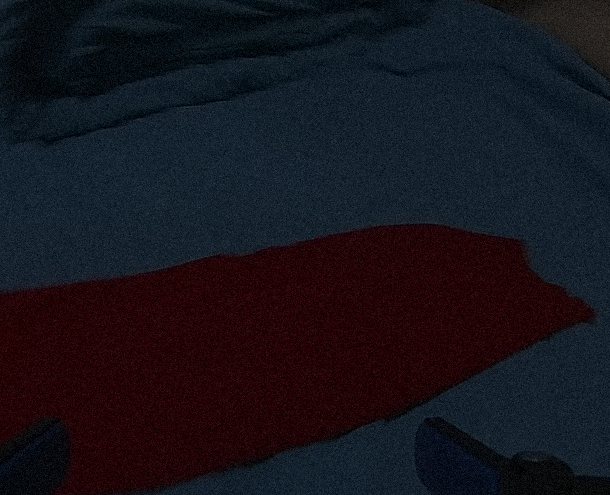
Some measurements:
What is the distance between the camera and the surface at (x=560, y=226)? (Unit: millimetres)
It's about 365 mm away.
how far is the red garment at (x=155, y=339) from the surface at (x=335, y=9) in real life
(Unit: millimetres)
About 387 mm, straight-line.
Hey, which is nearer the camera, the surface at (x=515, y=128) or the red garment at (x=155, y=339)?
The closer one is the red garment at (x=155, y=339).
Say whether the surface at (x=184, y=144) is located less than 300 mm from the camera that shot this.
No.
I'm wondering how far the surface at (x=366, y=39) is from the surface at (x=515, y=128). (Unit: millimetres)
It's about 181 mm.
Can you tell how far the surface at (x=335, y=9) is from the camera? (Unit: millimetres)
It's 524 mm away.
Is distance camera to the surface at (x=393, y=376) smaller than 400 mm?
Yes.
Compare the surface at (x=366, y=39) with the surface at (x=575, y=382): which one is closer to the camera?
The surface at (x=575, y=382) is closer.
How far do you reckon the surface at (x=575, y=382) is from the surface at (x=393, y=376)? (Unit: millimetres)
Somewhere around 102 mm.
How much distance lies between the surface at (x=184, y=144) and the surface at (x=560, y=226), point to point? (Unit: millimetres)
Around 283 mm, point to point.
